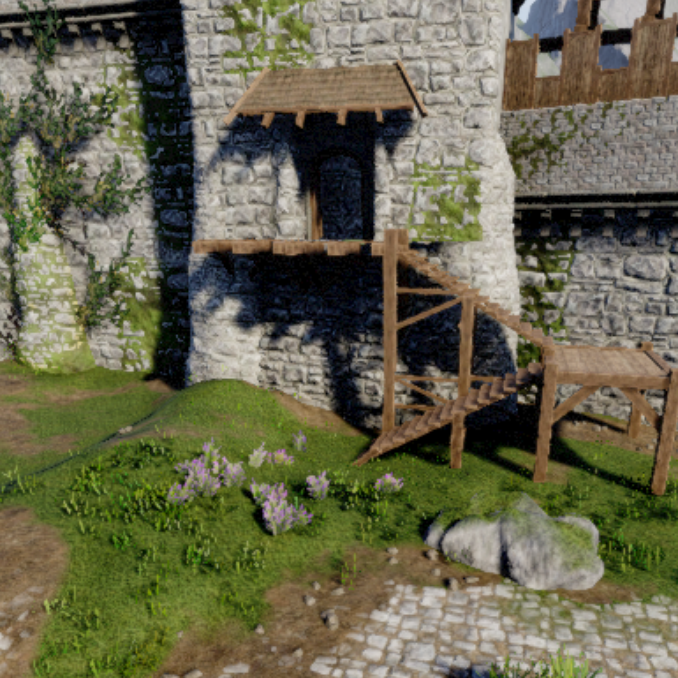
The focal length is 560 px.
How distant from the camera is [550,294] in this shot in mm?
19586

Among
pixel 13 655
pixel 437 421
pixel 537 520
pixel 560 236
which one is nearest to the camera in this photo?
pixel 13 655

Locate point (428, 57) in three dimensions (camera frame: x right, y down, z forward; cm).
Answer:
(271, -795, 1765)

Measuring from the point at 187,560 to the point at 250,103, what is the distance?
14.0m

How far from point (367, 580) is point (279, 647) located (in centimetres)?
241

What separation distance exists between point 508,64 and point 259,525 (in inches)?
657

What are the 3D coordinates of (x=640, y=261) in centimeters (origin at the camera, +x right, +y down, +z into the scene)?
(970, -240, 1793)

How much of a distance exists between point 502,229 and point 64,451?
15.5 metres

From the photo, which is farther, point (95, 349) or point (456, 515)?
point (95, 349)

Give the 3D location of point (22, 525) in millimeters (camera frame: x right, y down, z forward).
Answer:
(-6306, 3806, 11395)

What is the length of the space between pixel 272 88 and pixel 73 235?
1221 centimetres

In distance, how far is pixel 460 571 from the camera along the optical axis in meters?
10.9

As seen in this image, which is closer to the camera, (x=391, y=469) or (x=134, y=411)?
(x=391, y=469)

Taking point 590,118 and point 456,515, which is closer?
point 456,515

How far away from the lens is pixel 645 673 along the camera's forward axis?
7.87 meters

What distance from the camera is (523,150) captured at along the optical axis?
19.1 m

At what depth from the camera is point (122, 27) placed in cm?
2345

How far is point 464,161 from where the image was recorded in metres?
17.7

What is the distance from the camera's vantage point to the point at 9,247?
27.3 m

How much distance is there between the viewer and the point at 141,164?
24.5 m

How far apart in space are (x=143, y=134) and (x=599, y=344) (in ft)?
62.5

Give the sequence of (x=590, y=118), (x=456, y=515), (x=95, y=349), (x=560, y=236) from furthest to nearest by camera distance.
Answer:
(x=95, y=349) → (x=560, y=236) → (x=590, y=118) → (x=456, y=515)

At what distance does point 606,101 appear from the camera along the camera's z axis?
18.2 m
